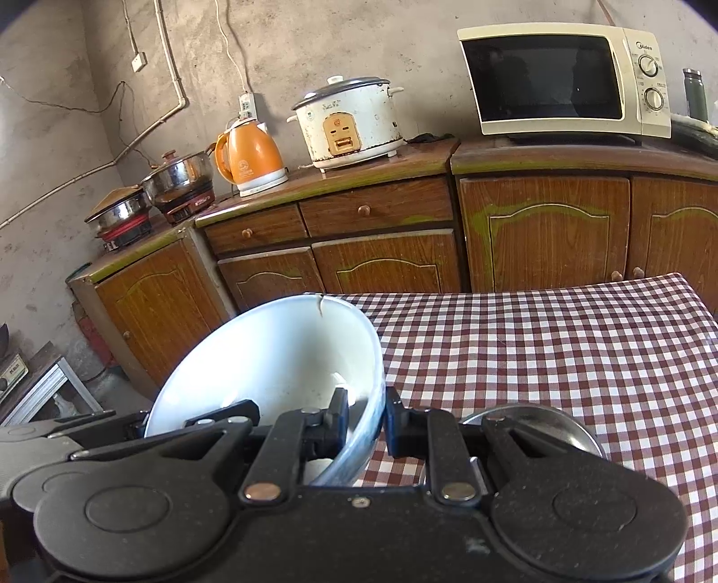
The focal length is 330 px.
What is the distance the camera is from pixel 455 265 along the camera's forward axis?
745mm

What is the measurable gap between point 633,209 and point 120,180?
2.51 m

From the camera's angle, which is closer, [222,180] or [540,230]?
[540,230]

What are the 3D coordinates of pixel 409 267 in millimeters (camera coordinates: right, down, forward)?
(120, -112, 791)

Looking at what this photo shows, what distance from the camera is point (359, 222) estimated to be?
30.33 inches

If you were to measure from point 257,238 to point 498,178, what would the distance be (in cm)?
65.1

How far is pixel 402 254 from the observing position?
0.78m

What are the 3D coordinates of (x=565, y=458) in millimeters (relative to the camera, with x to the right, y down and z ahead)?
(48, 34, 62)

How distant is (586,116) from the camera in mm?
478

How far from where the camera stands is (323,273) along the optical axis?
0.90 metres

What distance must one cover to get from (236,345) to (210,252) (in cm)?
98.2

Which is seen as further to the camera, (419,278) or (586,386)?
(419,278)

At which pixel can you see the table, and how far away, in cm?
[561, 350], 44.9 cm

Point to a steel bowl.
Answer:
(539, 426)

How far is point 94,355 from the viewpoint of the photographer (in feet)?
4.98

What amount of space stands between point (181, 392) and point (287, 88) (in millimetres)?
1293

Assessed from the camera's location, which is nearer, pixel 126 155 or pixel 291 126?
pixel 291 126

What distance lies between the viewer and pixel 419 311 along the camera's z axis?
644 mm

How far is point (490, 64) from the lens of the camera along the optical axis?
1.639 feet
